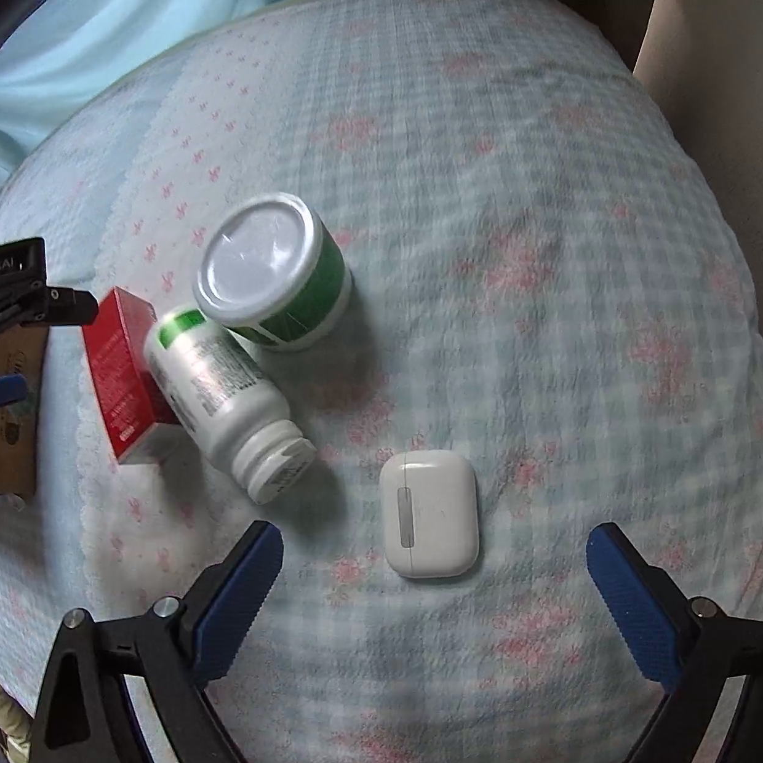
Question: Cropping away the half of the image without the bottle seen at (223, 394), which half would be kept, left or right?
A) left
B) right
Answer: A) left

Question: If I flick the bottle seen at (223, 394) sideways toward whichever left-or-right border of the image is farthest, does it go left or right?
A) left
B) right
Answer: B) right

